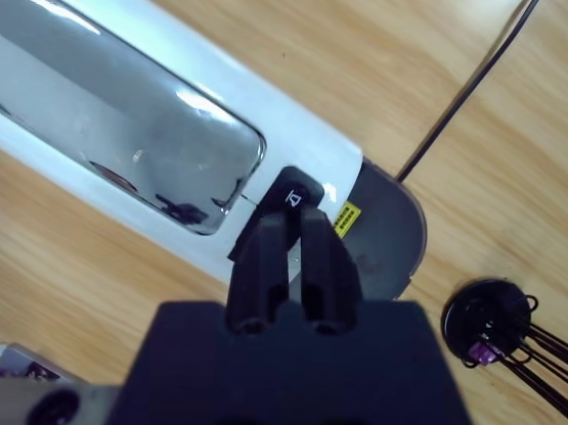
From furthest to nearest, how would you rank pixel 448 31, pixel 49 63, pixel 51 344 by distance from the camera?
1. pixel 51 344
2. pixel 448 31
3. pixel 49 63

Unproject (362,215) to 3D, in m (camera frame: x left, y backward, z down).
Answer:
(-0.047, -0.180, 0.002)

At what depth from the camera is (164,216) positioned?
131 millimetres

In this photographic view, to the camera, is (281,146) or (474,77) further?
(474,77)

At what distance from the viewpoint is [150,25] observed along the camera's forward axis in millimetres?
130

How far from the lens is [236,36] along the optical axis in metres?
0.33

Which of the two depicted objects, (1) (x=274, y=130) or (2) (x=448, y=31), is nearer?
(1) (x=274, y=130)

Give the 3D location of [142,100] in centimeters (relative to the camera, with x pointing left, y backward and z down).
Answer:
(5.5, -12.2, -4.3)

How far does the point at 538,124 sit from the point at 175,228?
41.4 centimetres

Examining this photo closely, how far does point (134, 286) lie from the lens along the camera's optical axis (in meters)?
0.35

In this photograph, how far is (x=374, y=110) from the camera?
1.113 ft

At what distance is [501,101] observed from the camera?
1.118 feet

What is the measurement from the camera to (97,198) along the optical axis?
136 mm

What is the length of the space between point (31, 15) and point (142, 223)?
90 millimetres

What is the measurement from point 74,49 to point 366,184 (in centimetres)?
14.9

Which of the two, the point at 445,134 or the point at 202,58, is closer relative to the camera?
the point at 202,58

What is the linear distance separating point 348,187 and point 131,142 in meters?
0.09

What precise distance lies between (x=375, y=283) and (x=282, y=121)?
115 mm

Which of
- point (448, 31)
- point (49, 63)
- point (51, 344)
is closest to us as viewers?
point (49, 63)

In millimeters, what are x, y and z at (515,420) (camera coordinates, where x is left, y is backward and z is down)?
(-318, -388, 286)

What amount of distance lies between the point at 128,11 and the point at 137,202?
78mm

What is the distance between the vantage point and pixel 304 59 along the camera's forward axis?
0.33 metres

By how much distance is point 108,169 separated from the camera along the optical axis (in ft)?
0.42
